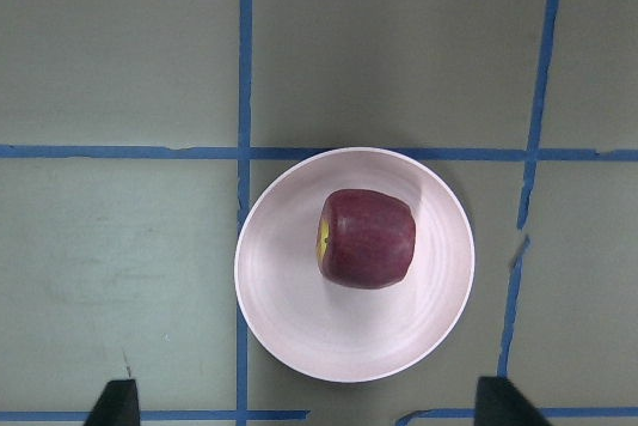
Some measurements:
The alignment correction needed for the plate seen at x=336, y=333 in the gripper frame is 2 in to the right and 4 in down.
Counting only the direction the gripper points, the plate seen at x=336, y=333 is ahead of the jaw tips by 13 in.
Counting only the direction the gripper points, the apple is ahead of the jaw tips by 10 in.
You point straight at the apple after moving 2 in to the right and 0 in up.
